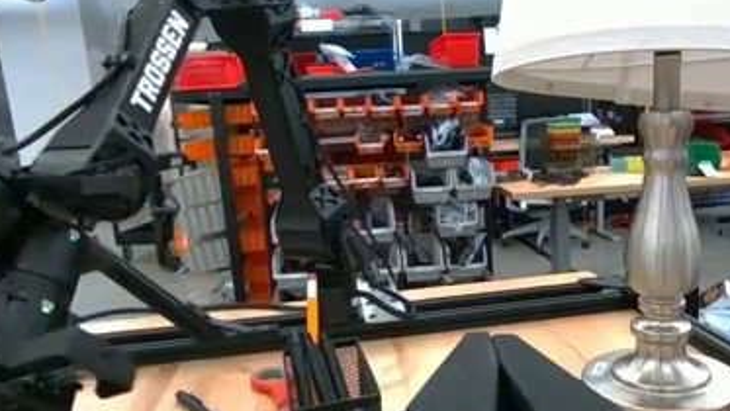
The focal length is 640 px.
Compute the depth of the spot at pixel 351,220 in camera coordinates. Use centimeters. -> about 73.2 centimeters
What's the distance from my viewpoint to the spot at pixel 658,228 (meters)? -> about 0.454 meters
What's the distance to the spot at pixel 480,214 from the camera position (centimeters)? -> about 236.4 centimeters
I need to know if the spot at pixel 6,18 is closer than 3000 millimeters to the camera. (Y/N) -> N
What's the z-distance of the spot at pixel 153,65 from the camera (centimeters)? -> about 52.0 centimeters
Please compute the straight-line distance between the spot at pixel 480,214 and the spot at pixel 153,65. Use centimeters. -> about 194.7 centimeters
